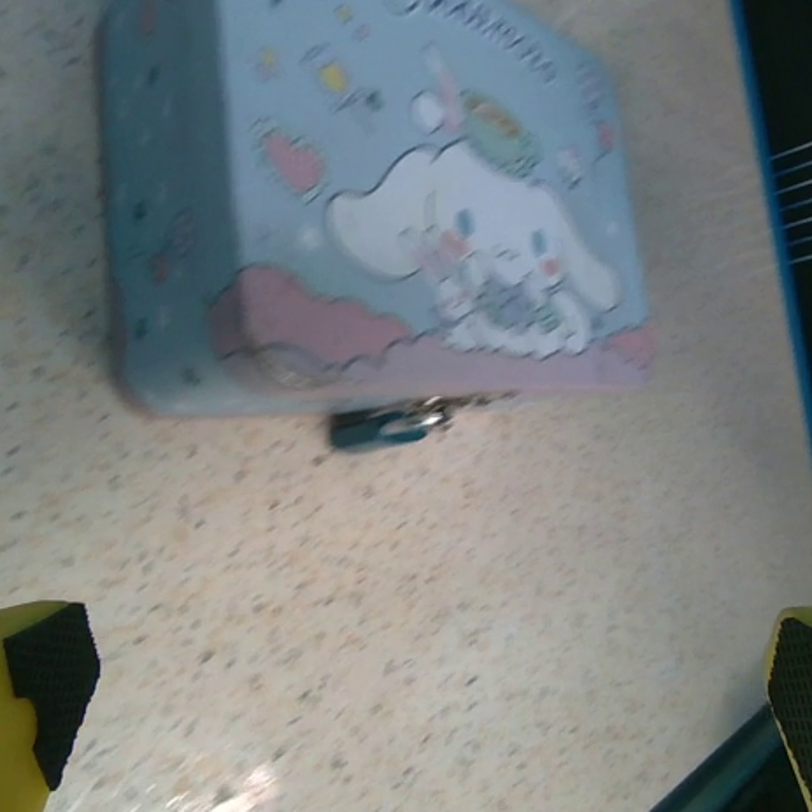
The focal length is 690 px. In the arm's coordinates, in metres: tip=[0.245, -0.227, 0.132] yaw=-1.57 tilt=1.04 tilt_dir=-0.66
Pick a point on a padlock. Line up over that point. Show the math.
Padlock: at (384, 427)
Going straight down, the gripper lands at: (90, 609)
Error right in the image ≈ 0.074 m
Error up in the image ≈ 0.056 m
Image right, in the arm's axes = (cos(yaw), sin(yaw)) = (cos(-1.57), sin(-1.57)) = (0.001, -1.000)
Image up, in the arm's axes = (-sin(yaw), cos(yaw)) = (1.000, 0.001)
Move = error right × image right + error up × image up = 0.074 × (0.001, -1.000) + 0.056 × (1.000, 0.001) = (0.056, -0.074) m
New position = tip + move = (0.245, -0.227) + (0.056, -0.074) = (0.301, -0.301) m
Distance to move = √(0.056² + (-0.074)²) = 0.093 m
Lined up before moving (within 0.02 m)? 0.093 ≥ 0.02, so no
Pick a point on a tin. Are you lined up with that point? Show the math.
Tin: at (383, 181)
Going straight down, the gripper lands at: (90, 609)
Error right in the image ≈ 0.028 m
Error up in the image ≈ 0.103 m
Image right, in the arm's axes = (cos(yaw), sin(yaw)) = (cos(-1.57), sin(-1.57)) = (0.001, -1.000)
Image up, in the arm's axes = (-sin(yaw), cos(yaw)) = (1.000, 0.001)
Move = error right × image right + error up × image up = 0.028 × (0.001, -1.000) + 0.103 × (1.000, 0.001) = (0.103, -0.028) m
New position = tip + move = (0.245, -0.227) + (0.103, -0.028) = (0.348, -0.255) m
Distance to move = √(0.103² + (-0.028)²) = 0.107 m
Lined up (within 0.02 m)? 0.107 ≥ 0.02, so no
